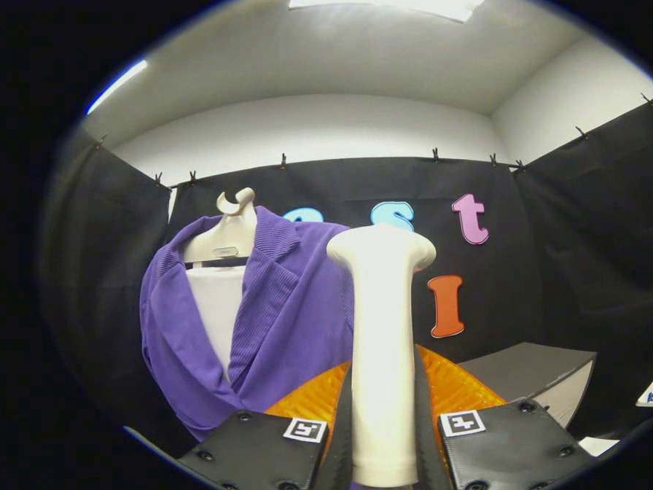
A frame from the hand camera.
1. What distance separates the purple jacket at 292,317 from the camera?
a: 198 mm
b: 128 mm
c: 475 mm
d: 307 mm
d
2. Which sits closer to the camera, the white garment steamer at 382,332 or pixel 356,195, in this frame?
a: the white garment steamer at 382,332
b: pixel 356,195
a
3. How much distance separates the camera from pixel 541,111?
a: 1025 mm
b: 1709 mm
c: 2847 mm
a
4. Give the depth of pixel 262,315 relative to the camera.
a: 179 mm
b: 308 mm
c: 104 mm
b
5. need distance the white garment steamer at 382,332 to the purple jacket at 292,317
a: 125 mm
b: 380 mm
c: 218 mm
c
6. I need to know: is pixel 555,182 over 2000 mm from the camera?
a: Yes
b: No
b
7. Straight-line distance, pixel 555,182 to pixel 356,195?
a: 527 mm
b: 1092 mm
b
